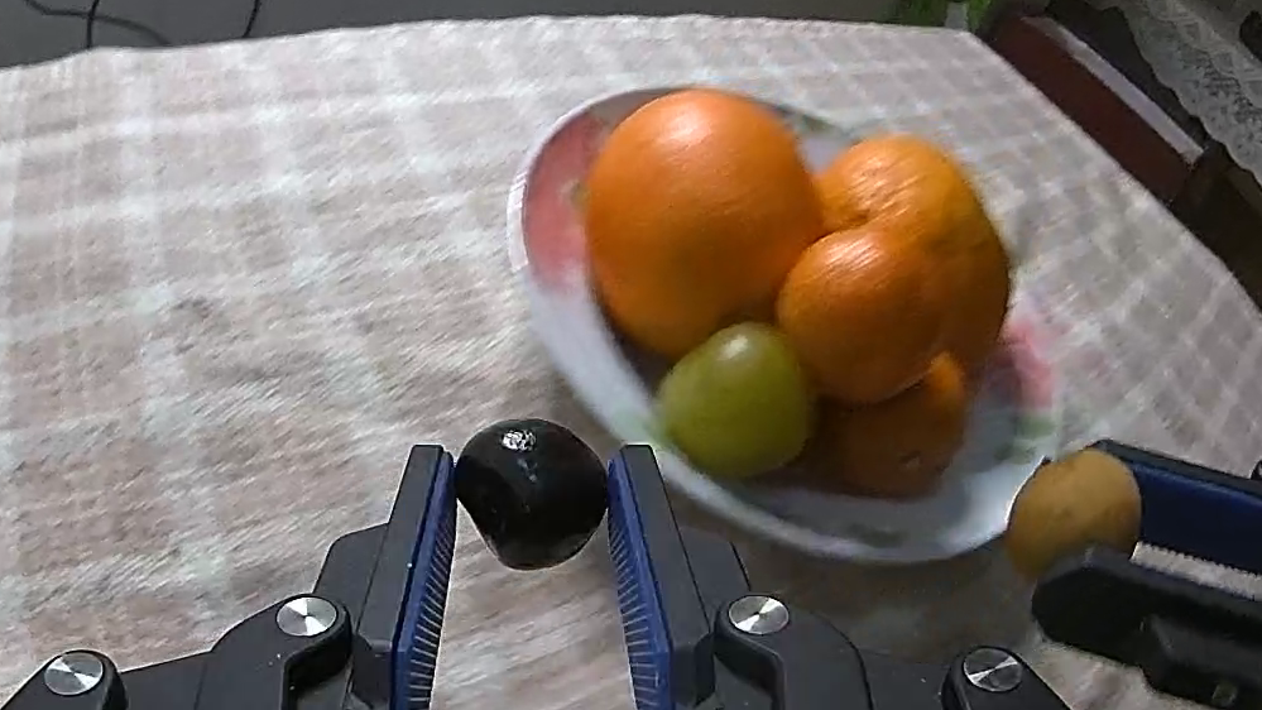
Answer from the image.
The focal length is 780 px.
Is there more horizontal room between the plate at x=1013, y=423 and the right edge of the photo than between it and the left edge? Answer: no
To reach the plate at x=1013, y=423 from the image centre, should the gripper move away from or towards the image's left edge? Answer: away from
